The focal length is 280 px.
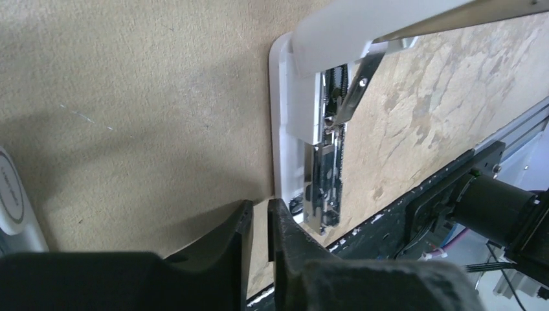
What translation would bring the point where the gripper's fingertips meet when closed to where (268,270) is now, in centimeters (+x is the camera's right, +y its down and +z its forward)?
(0.1, 5.1, 3.9)

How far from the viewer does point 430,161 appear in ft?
0.892

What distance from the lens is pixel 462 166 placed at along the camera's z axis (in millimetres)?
316

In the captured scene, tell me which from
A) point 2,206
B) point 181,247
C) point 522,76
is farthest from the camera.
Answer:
point 522,76

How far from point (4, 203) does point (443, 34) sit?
0.816 ft

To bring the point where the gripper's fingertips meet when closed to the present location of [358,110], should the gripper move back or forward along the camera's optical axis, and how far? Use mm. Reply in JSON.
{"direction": "forward", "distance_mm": 27}

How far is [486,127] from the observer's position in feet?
1.079

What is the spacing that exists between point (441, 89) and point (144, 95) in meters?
0.225

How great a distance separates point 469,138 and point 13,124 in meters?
0.371

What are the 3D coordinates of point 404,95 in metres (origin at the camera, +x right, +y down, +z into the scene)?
(0.090, -0.045, 0.199)

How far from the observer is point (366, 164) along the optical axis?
20.5cm

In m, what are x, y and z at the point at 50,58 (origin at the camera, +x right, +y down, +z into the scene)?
(-0.068, -0.029, 0.082)

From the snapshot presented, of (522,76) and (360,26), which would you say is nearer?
(360,26)

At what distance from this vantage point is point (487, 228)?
11.23 inches

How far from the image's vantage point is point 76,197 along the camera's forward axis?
0.101 meters

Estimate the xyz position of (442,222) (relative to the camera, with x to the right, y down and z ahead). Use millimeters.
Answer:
(194, 76, 326)

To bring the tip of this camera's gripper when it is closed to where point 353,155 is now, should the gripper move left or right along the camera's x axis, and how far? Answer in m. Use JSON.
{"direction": "right", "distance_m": 0.059}

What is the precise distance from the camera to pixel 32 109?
84mm

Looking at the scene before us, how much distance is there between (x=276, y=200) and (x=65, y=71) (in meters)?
0.099

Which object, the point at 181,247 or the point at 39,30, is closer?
the point at 39,30

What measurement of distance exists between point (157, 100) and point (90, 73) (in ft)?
0.072

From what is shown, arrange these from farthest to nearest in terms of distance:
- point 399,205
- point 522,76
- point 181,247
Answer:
1. point 522,76
2. point 399,205
3. point 181,247

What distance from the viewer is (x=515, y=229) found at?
0.869ft

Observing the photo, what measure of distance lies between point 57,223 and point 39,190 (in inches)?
0.58

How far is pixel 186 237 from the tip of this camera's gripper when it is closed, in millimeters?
42

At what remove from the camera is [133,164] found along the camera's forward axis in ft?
0.353
